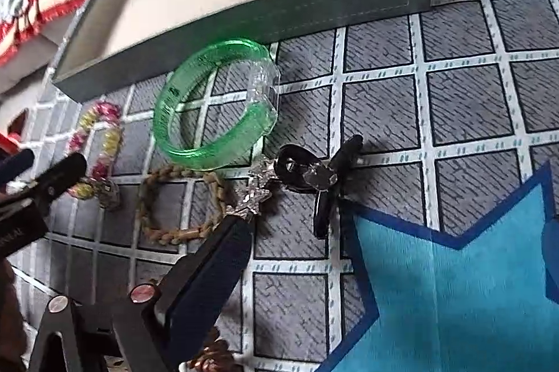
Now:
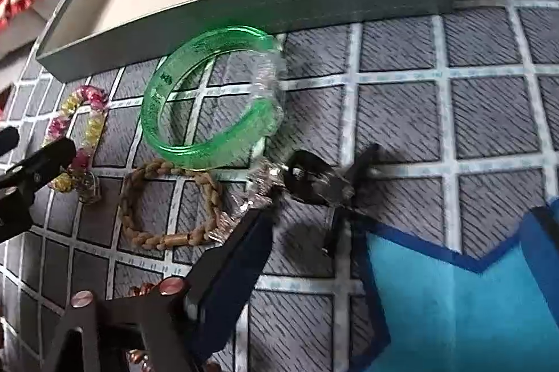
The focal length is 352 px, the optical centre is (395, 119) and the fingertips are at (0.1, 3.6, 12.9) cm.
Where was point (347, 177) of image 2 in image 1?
[333, 167]
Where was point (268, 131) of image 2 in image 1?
[265, 131]
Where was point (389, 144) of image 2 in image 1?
[372, 135]
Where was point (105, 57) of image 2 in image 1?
[116, 76]
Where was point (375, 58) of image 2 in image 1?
[358, 59]
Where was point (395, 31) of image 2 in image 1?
[376, 32]
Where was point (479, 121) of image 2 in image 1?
[454, 109]
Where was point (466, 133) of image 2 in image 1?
[442, 121]
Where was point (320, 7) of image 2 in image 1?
[308, 16]
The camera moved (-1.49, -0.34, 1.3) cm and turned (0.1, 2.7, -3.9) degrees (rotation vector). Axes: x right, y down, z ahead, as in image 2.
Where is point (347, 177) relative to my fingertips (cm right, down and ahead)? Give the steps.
Match in image 1: (333, 167)
Lens distortion: small
Corrected for the turn = (333, 167) rotated by (-0.1, -2.7, 3.9) degrees = (313, 163)
Parallax in x = 313 − 347 = -34 px
Pixels from centre = 313 − 395 = -82 px
Depth = (focal length × move right − pixels from centre × move ahead) ÷ parallax = (352 × (-1.49) − (-82) × 1.3) ÷ (-34) = (-524.48 − (-106.6)) ÷ (-34) = -417.88 ÷ (-34) = 12.3 cm
Right of the camera = (x − centre x) × depth ÷ focal length = (347 − 395) × 12.3 ÷ 352 = -1.7 cm
Down from the camera = (y − centre y) × depth ÷ focal length = (177 − 119) × 12.3 ÷ 352 = 2.0 cm
From the fingertips = (right, down, depth) − fingertips = (-1.7, 2.0, 12.3) − (0.1, 3.6, 12.9) = (-1.8, -1.6, -0.6) cm
Would the fingertips close on that exact spot? maybe
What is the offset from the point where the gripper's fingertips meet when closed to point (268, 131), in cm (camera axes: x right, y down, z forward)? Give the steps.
Match in image 1: (265, 131)
Lens distortion: small
Corrected for the turn = (265, 131) rotated by (-0.1, -2.7, 3.9) degrees = (245, 122)
Parallax in x = 245 − 268 = -23 px
Pixels from centre = 245 − 395 = -150 px
Depth = (focal length × move right − pixels from centre × move ahead) ÷ parallax = (352 × (-1.49) − (-150) × 1.3) ÷ (-23) = (-524.48 − (-195)) ÷ (-23) = -329.48 ÷ (-23) = 14.3 cm
Right of the camera ≈ -5.4 cm
Down from the camera ≈ 0.5 cm
From the fingertips = (right, down, depth) − fingertips = (-5.4, 0.5, 14.3) − (0.1, 3.6, 12.9) = (-5.5, -3.1, 1.4) cm
Would the fingertips close on that exact spot? no
